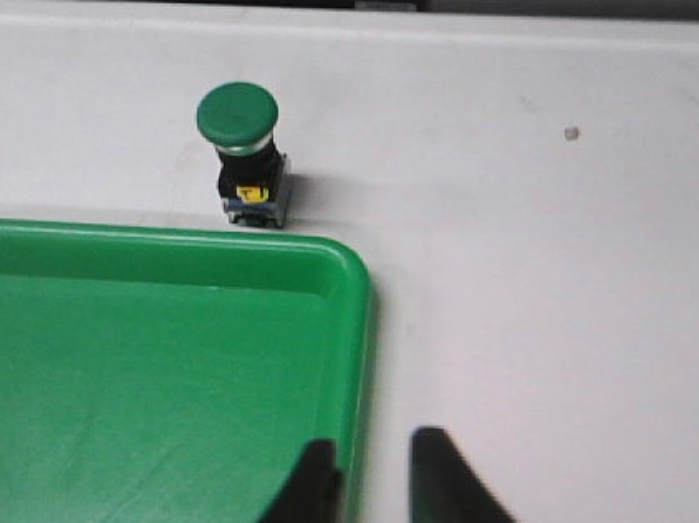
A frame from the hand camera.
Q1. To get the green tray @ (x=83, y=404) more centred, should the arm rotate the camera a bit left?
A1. Yes

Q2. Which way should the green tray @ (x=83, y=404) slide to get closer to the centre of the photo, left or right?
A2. Right

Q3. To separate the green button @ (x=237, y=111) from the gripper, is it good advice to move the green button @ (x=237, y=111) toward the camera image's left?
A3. Yes

